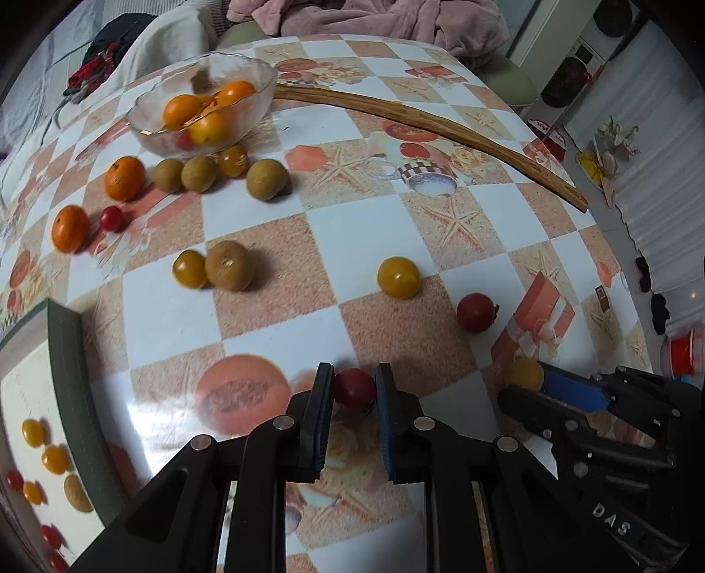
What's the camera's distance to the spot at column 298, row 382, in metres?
0.132
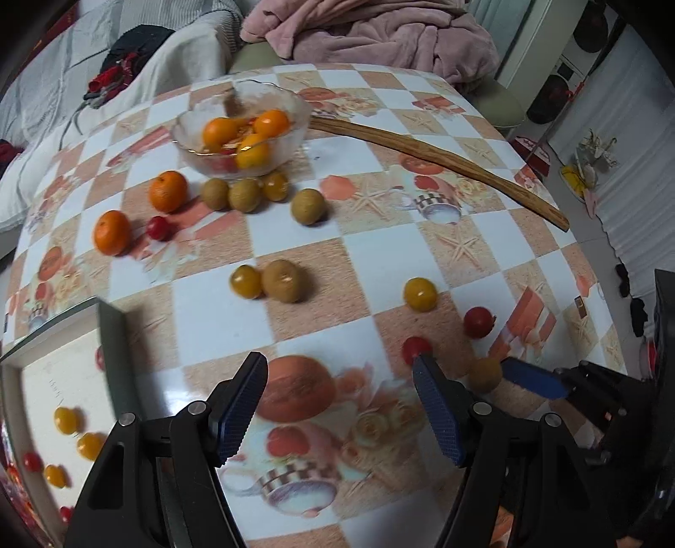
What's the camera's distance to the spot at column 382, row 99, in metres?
0.294
